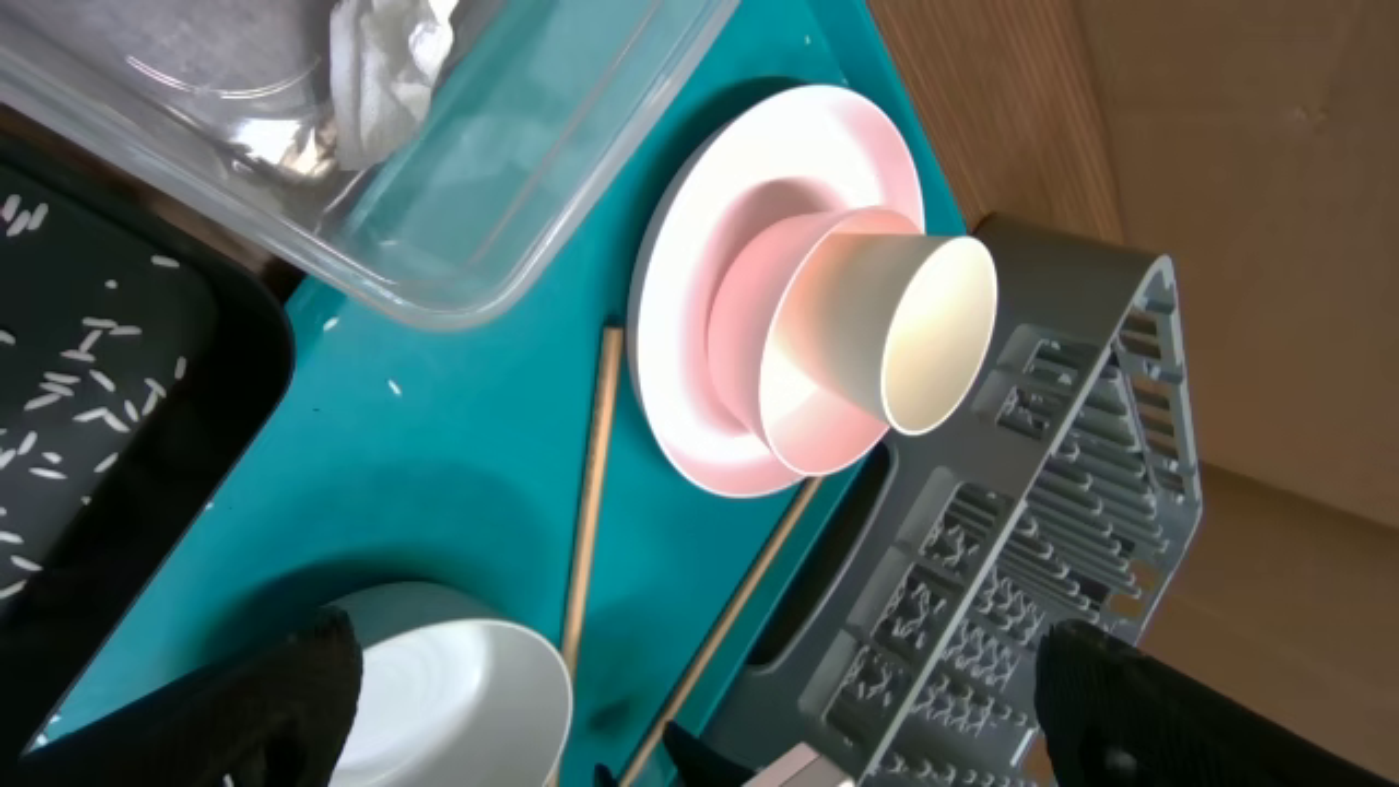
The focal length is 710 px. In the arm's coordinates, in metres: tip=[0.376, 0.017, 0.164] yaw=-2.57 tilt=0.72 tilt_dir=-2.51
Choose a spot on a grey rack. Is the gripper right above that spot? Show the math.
Grey rack: pixel (958, 554)
Going straight down, the gripper lands at: (328, 332)
Offset right in the image ≈ 0.263 m
Offset up in the image ≈ -0.160 m
Image right, in the arm's axes = (cos(yaw), sin(yaw)) = (cos(-2.57), sin(-2.57)) = (-0.841, -0.541)
Image up, in the arm's axes = (-sin(yaw), cos(yaw)) = (0.541, -0.841)
Move = offset right · image right + offset up · image up = 0.263 · (-0.841, -0.541) + (-0.160) · (0.541, -0.841) = (-0.308, -0.008) m
New position = tip + move = (0.376, 0.017) + (-0.308, -0.008) = (0.068, 0.009) m
Distance to move = √((-0.308)² + (-0.008)²) = 0.308 m
Lined up (within 0.02 m)? 0.308 ≥ 0.02, so no
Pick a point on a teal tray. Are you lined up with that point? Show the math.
Teal tray: pixel (416, 484)
Going straight down, the gripper lands at: (328, 332)
Offset right in the image ≈ 0.018 m
Offset up in the image ≈ -0.060 m
Image right, in the arm's axes = (cos(yaw), sin(yaw)) = (cos(-2.57), sin(-2.57)) = (-0.841, -0.541)
Image up, in the arm's axes = (-sin(yaw), cos(yaw)) = (0.541, -0.841)
Move = offset right · image right + offset up · image up = 0.018 · (-0.841, -0.541) + (-0.060) · (0.541, -0.841) = (-0.048, 0.041) m
New position = tip + move = (0.376, 0.017) + (-0.048, 0.041) = (0.328, 0.058) m
Distance to move = √((-0.048)² + 0.041²) = 0.063 m
Lined up (within 0.02 m)? 0.063 ≥ 0.02, so no
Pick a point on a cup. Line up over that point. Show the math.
Cup: pixel (886, 324)
Going straight down, the gripper lands at: (328, 332)
Offset right in the image ≈ 0.155 m
Offset up in the image ≈ -0.006 m
Image right, in the arm's axes = (cos(yaw), sin(yaw)) = (cos(-2.57), sin(-2.57)) = (-0.841, -0.541)
Image up, in the arm's axes = (-sin(yaw), cos(yaw)) = (0.541, -0.841)
Move = offset right · image right + offset up · image up = 0.155 · (-0.841, -0.541) + (-0.006) · (0.541, -0.841) = (-0.134, -0.079) m
New position = tip + move = (0.376, 0.017) + (-0.134, -0.079) = (0.242, -0.062) m
Distance to move = √((-0.134)² + (-0.079)²) = 0.156 m
Lined up already (within 0.02 m)? 0.156 ≥ 0.02, so no
